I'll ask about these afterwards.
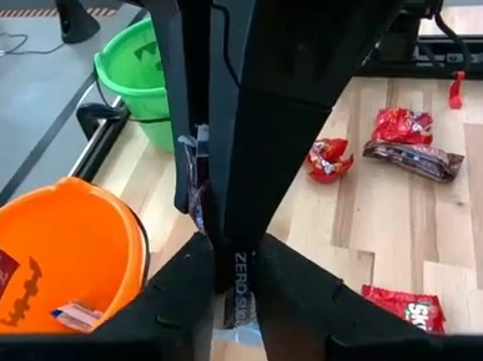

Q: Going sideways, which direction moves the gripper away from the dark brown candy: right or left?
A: Left
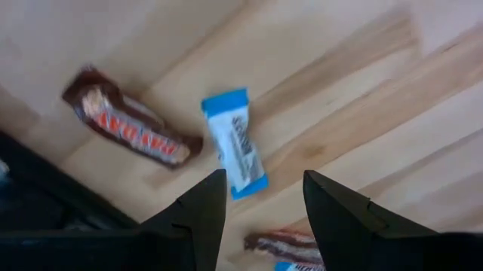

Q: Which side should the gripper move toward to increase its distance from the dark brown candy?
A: Right
